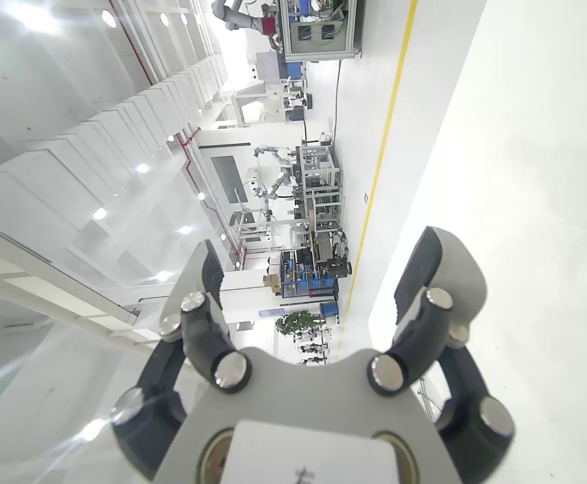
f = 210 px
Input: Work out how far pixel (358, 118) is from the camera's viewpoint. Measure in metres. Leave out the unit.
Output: 2.84
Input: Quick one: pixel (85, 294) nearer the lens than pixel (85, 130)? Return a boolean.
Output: false
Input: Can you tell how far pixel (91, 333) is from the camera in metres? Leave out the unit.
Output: 4.01
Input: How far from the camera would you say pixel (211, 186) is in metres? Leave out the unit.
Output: 6.33
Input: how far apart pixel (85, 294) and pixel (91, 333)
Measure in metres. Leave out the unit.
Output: 0.89
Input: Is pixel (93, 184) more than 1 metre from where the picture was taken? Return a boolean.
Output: true
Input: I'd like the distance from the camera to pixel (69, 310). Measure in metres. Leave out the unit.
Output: 3.85
